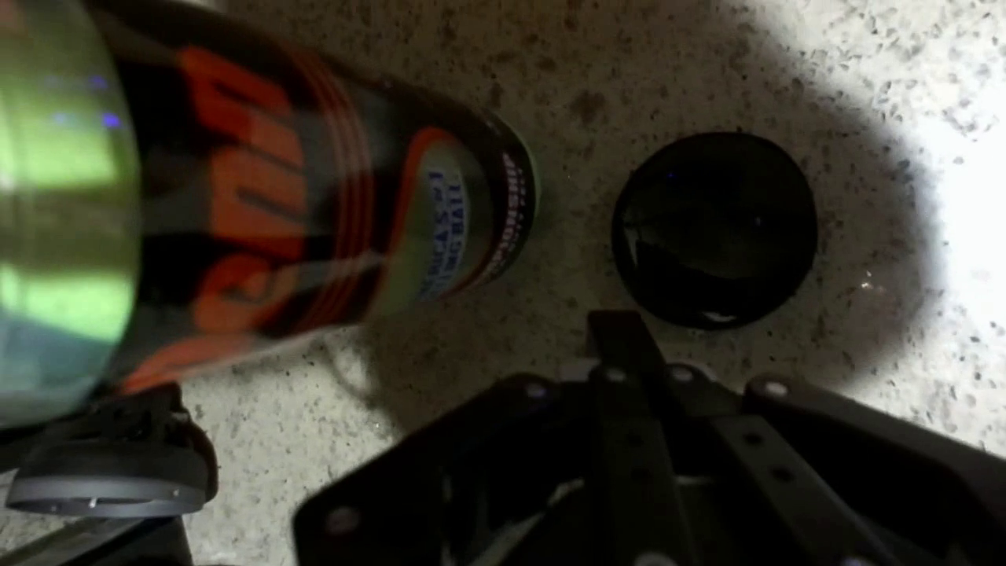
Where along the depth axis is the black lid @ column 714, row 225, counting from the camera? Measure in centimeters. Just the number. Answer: 22.0
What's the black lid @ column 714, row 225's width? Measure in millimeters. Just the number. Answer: 74
